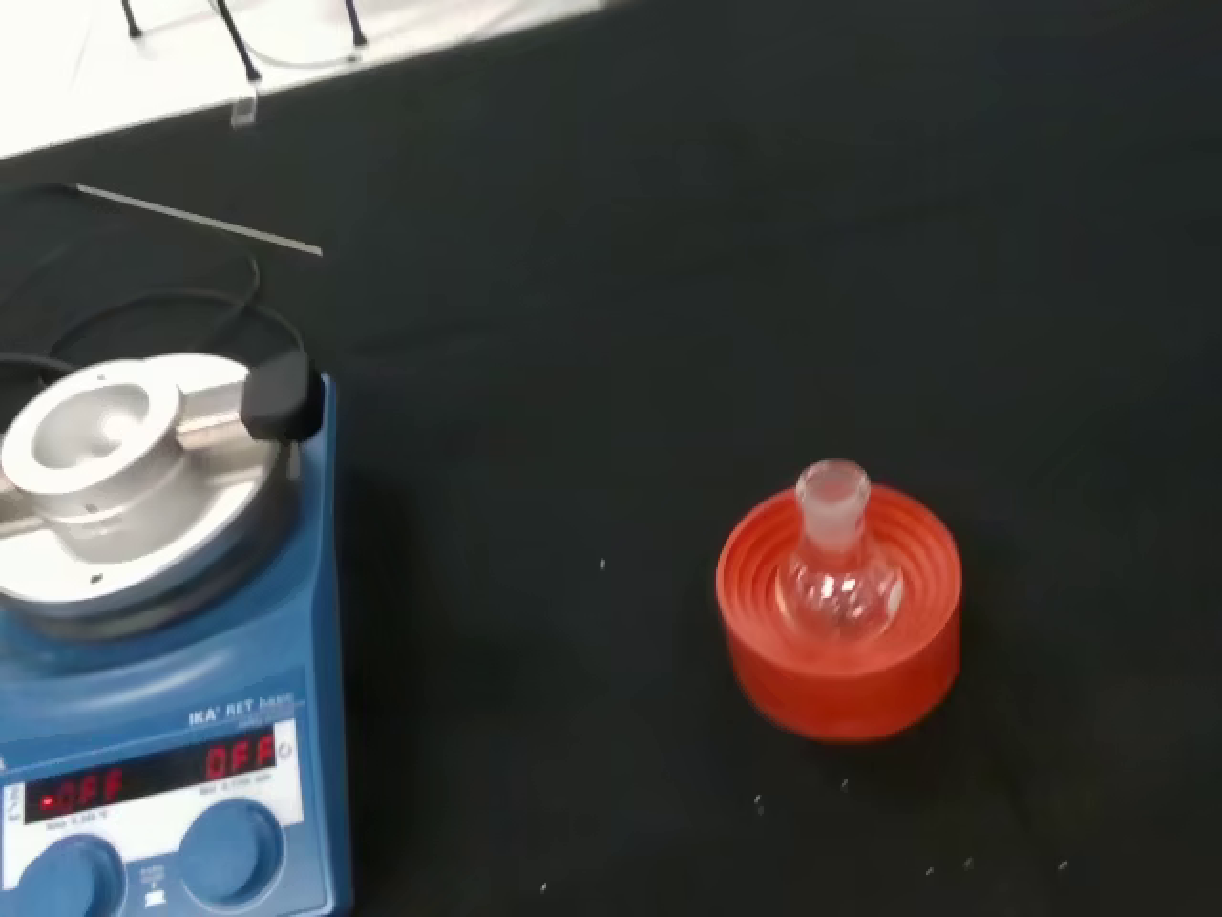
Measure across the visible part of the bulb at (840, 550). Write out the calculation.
Physical span ≈ 6.9 cm
Opposite edges: (840, 461), (840, 637)
Span in the image = 637 − 461 = 176 px
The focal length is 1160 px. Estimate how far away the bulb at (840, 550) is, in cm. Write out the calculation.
Distance from the camera = focal length × physical span ÷ span in the image = 1160 × 6.9 ÷ 176 = 45.5 cm
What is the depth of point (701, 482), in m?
0.567
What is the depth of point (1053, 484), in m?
0.528
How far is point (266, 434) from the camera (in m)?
0.484
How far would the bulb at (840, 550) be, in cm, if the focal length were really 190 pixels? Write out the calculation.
Distance from the camera = focal length × physical span ÷ span in the image = 190 × 6.9 ÷ 176 = 7.4 cm
